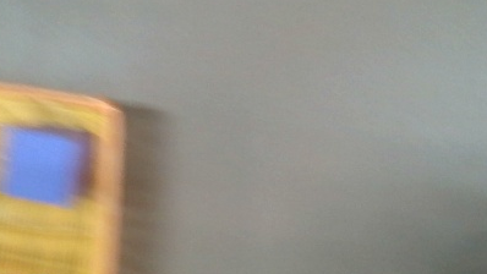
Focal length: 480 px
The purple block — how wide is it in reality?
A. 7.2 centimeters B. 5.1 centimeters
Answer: A.
